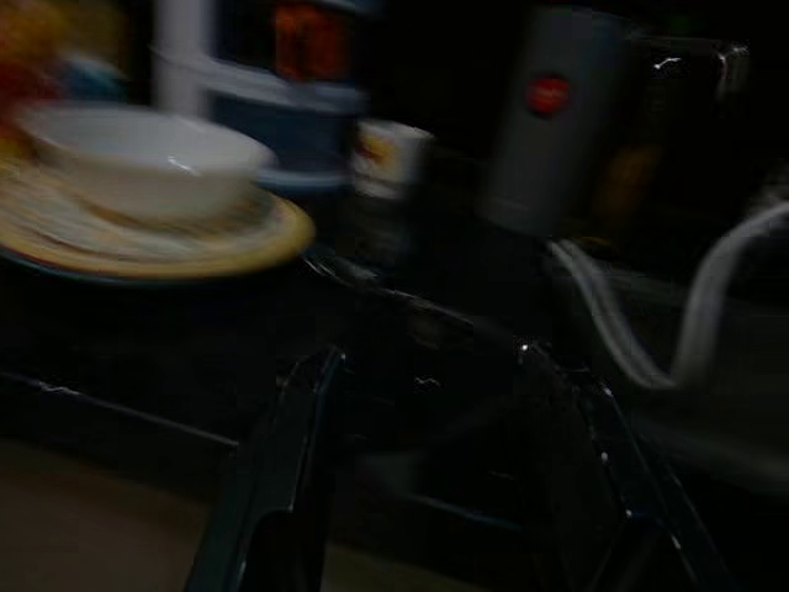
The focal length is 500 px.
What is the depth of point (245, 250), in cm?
31.4
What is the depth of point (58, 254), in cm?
25.3
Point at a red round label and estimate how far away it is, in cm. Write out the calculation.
Position in the image: (549, 91)
Edge pixels: (527, 96), (567, 96)
Apparent span = 567 − 527 = 40 px
Physical span ≈ 4.3 cm
Depth = focal length × physical span / apparent span = 500 × 4.3 / 40 = 53.8 cm
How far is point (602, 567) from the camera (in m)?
0.07
